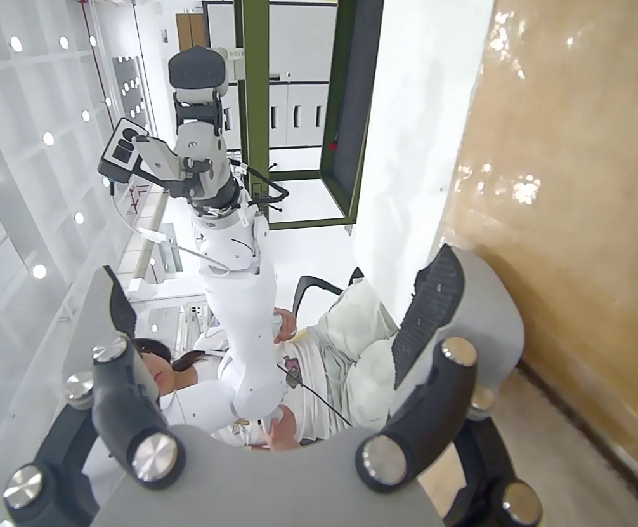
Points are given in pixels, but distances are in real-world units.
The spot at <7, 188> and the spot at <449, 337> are 561.7 centimeters apart.
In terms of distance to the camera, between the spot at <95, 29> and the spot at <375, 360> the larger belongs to the spot at <95, 29>.
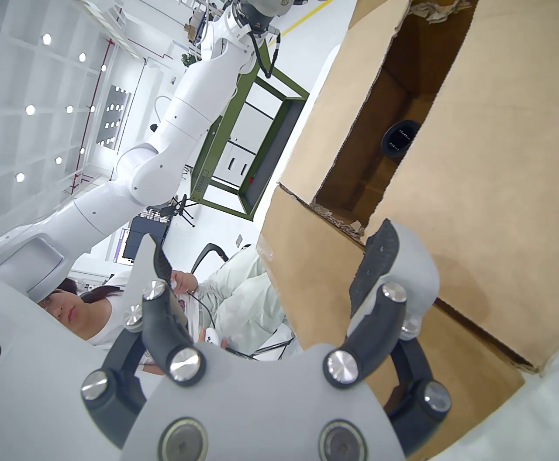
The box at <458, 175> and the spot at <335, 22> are 242.2 centimeters apart.
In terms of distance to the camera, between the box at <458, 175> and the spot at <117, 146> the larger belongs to the spot at <117, 146>.
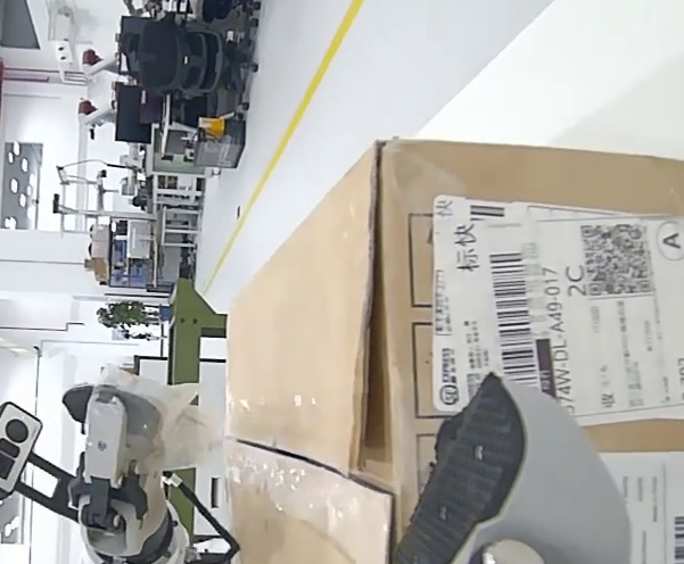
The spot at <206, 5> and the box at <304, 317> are 408.3 centimeters apart.
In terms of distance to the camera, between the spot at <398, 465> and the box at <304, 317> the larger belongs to the box at <304, 317>.
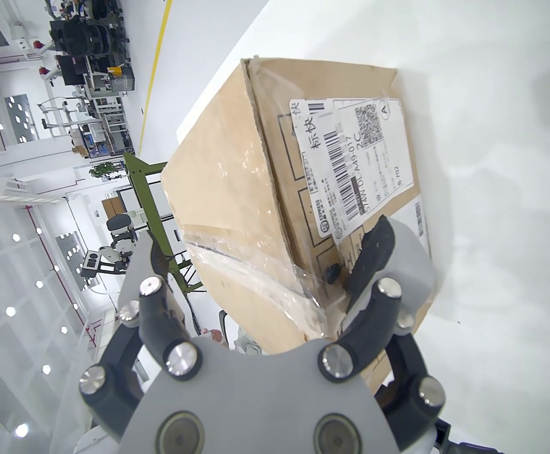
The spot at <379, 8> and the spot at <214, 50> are 160.6 centimeters apart.
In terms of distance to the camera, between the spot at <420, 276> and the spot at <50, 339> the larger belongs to the spot at <50, 339>.
